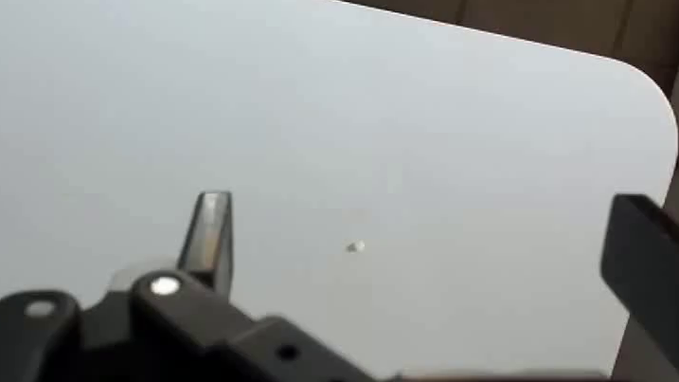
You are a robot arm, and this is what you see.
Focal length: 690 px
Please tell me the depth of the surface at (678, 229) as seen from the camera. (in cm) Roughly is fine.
14cm
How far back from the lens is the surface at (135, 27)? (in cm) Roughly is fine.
53cm
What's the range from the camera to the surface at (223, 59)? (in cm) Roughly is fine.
55cm
